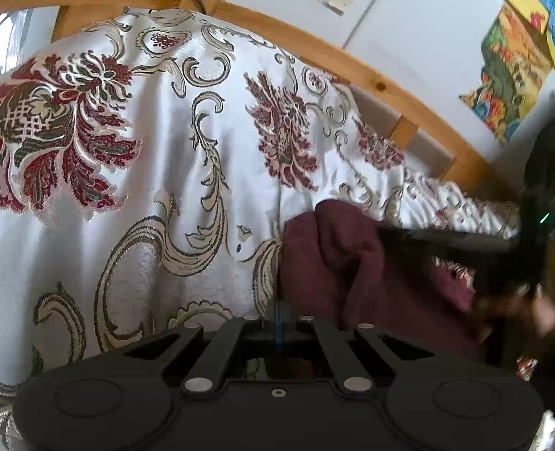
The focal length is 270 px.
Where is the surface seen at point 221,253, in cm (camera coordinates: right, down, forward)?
(-3.8, 1.9, 18.5)

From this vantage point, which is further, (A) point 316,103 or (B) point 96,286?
(A) point 316,103

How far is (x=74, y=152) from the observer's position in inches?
4.52

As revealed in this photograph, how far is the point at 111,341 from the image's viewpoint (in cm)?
9.0

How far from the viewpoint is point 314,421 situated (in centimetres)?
4.5

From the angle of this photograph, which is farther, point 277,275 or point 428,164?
point 428,164

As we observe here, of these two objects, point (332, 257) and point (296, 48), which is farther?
point (296, 48)

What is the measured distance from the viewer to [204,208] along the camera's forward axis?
19.0cm

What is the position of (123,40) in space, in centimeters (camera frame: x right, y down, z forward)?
(-15.8, -19.4, 19.8)

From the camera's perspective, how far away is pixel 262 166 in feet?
0.848

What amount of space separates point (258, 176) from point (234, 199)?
42 mm

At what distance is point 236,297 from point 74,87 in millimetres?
192

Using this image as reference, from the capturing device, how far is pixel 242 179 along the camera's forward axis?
236mm

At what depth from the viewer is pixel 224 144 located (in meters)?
0.234

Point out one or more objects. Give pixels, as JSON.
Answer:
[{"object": "dark maroon cloth garment", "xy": [352, 266]}]

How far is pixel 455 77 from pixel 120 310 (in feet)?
2.497

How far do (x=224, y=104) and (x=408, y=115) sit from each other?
449 mm

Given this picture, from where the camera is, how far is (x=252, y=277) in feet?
0.615
